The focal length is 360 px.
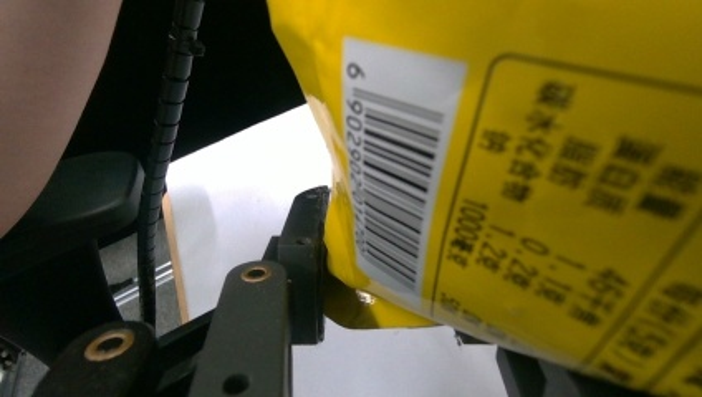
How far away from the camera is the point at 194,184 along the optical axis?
33.4 centimetres

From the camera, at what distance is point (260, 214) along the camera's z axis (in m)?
0.285

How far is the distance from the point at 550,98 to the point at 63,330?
340mm

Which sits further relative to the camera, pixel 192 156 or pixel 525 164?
pixel 192 156

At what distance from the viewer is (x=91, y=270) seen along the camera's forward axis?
26.8cm

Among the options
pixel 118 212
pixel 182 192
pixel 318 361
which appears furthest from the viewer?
pixel 182 192

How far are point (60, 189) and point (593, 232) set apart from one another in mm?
295

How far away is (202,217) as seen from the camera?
298 mm

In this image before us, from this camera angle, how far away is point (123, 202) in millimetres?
232

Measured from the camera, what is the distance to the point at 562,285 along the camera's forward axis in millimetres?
47

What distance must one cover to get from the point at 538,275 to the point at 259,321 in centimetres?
4.5

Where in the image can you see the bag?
(528, 149)

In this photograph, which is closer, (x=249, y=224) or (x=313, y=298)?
(x=313, y=298)

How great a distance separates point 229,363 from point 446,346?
5.98 inches

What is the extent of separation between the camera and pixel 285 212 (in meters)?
0.280

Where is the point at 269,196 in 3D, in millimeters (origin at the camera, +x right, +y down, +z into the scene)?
(-67, -2, 299)

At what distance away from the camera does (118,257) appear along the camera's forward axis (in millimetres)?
1258

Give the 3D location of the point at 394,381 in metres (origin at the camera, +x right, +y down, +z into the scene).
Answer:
(0.022, 0.090, 0.175)
